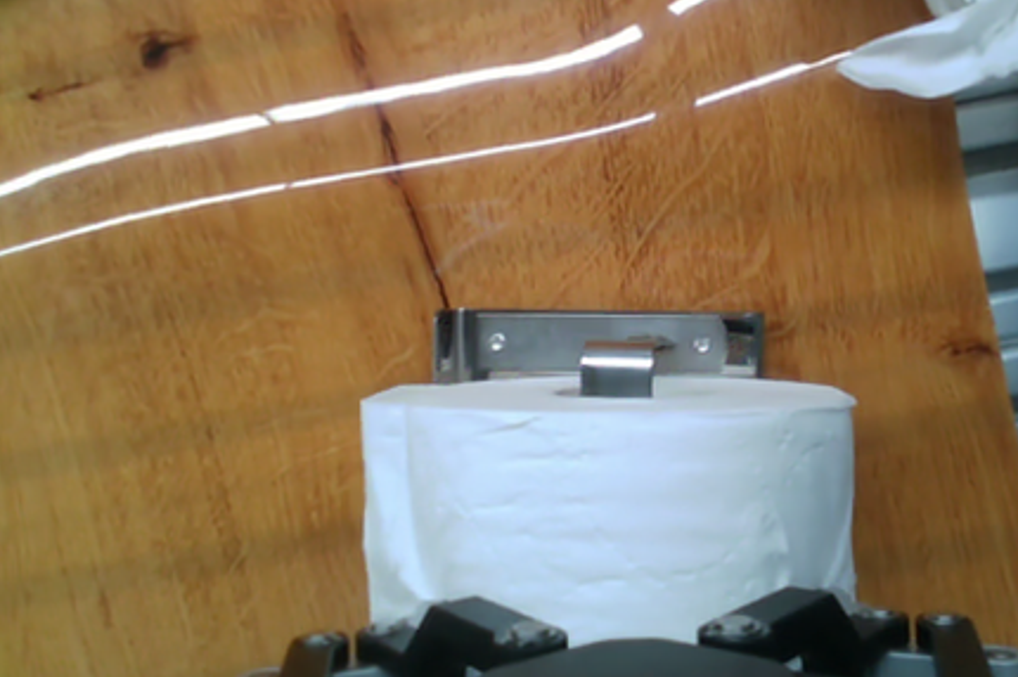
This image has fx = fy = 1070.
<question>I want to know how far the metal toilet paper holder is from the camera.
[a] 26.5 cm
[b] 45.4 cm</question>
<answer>[a] 26.5 cm</answer>
